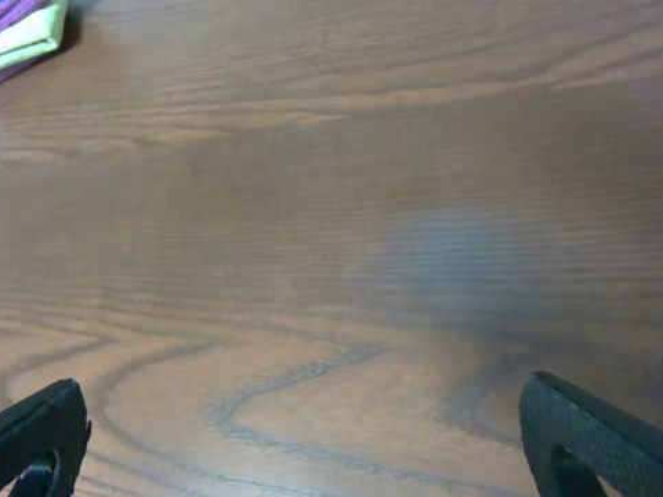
For my depth test, please say which of the point at <265, 247> and the point at <115, 33> is the farther object.
The point at <115, 33>
Identify the one closer to the camera: the point at <404, 71> or the point at <0, 202>.
The point at <404, 71>
What distance is the point at <261, 209> from the camera at? Round it.
Roughly 33 cm
Find the depth of the point at <47, 177>. Round it.
Roughly 41 cm
